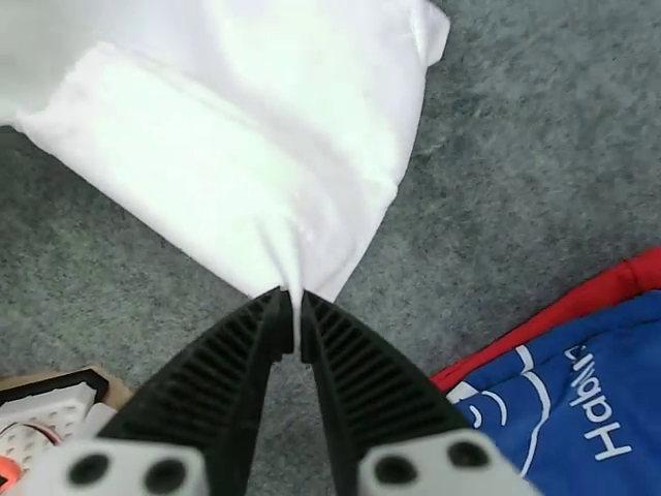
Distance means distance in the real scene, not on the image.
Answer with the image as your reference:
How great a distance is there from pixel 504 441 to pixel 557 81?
0.193 meters

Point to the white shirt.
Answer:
(238, 144)

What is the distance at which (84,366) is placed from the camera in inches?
10.60

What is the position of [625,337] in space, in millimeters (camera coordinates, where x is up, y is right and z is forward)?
(-51, 160, 250)

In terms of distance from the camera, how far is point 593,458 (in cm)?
27.0

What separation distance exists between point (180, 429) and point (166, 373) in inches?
0.64

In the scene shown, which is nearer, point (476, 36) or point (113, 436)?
point (113, 436)

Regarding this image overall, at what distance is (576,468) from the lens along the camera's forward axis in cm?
27.2

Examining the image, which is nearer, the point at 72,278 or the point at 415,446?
the point at 415,446

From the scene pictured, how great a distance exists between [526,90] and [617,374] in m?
0.162

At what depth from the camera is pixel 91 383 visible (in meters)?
0.272

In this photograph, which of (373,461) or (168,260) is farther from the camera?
(168,260)

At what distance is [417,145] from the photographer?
244mm

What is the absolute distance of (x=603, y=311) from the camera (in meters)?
0.260

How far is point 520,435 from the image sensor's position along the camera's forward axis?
10.18 inches

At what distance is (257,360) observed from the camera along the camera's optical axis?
108mm

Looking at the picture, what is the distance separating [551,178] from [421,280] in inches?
3.52

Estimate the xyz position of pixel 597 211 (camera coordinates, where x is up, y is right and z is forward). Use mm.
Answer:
(17, 155, 267)
